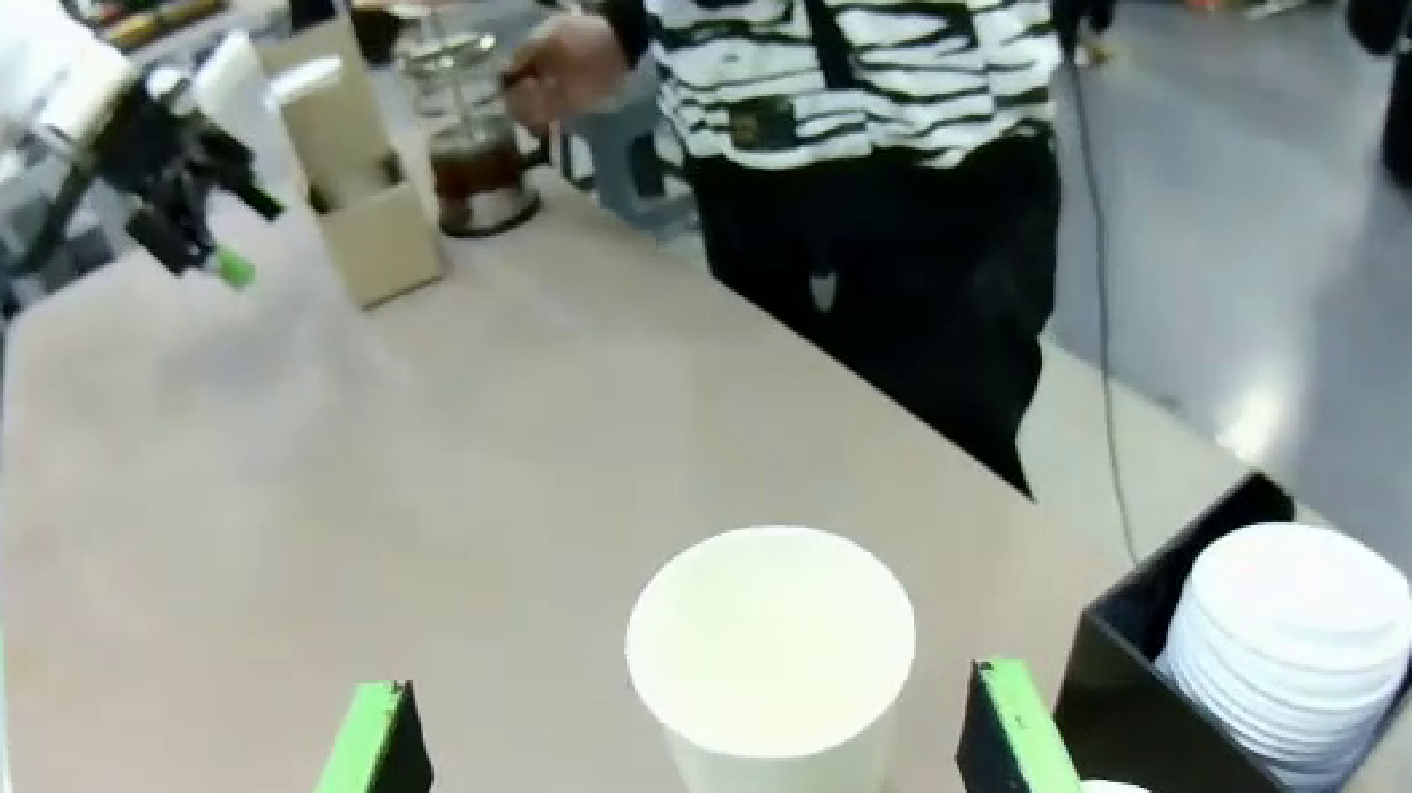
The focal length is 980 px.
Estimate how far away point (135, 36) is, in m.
1.968
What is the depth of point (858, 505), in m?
0.549
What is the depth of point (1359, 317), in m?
1.863
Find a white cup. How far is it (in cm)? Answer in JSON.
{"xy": [770, 652], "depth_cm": 33.6}
